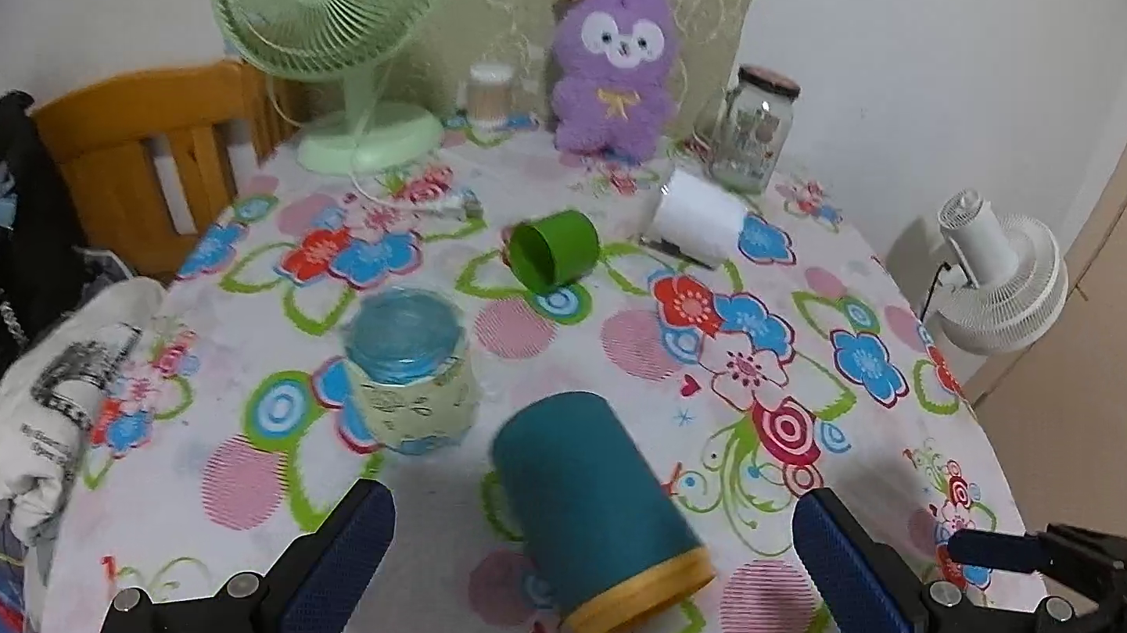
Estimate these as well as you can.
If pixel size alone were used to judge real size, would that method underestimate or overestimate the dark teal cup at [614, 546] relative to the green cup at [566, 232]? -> overestimate
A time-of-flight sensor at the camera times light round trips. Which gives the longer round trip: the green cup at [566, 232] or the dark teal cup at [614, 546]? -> the green cup
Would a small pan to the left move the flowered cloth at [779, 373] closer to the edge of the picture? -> yes
